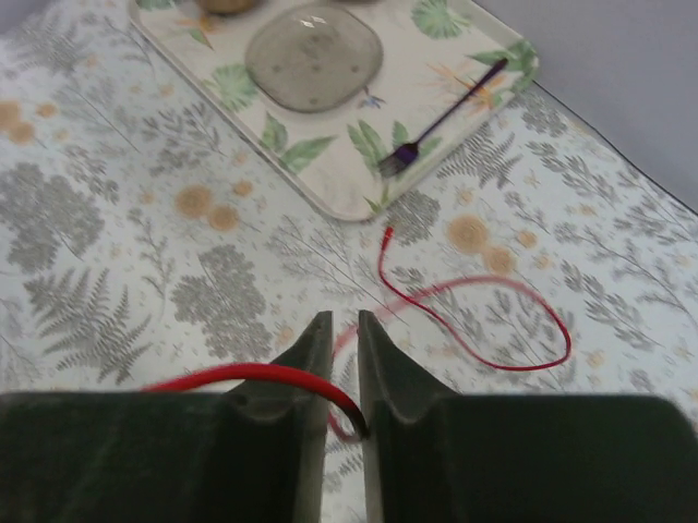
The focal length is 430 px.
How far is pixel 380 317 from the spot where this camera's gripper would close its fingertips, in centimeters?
26.0

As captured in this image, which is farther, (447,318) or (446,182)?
(446,182)

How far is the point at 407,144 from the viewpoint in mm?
455

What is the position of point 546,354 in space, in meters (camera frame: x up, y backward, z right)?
(-0.080, -0.386, 0.179)

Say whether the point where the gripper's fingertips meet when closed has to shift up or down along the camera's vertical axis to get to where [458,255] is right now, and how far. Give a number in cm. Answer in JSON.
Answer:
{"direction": "up", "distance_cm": 3.0}

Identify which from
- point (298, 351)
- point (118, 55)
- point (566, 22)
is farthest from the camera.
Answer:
point (118, 55)

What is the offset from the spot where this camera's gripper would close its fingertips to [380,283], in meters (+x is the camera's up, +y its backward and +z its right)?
(0.002, -0.267, 0.031)

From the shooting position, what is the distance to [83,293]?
431mm

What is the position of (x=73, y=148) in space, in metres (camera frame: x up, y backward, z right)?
(0.136, -0.489, -0.318)

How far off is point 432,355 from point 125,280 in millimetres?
313

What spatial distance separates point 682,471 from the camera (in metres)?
0.030

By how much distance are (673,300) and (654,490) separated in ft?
1.514

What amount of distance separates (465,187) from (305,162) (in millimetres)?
170

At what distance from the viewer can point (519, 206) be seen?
1.423ft

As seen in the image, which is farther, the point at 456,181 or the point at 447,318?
the point at 456,181

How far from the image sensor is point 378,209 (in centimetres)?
43.8

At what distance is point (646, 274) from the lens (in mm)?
404

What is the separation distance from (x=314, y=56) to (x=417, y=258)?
0.272m

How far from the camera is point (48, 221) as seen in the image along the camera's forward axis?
1.509 ft

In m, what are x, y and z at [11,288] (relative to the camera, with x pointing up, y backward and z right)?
(-0.023, -0.437, -0.349)

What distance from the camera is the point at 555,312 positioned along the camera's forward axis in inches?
15.66

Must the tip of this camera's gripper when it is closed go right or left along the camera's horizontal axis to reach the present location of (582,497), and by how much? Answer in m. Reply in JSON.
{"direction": "right", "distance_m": 0.017}

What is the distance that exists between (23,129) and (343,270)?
16.66 inches

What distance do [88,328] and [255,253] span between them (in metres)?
0.179

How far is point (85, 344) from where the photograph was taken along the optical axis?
0.414 meters

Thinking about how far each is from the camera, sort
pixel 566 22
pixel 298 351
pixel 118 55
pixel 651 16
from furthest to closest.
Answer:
pixel 118 55, pixel 566 22, pixel 651 16, pixel 298 351

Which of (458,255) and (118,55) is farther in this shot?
(118,55)
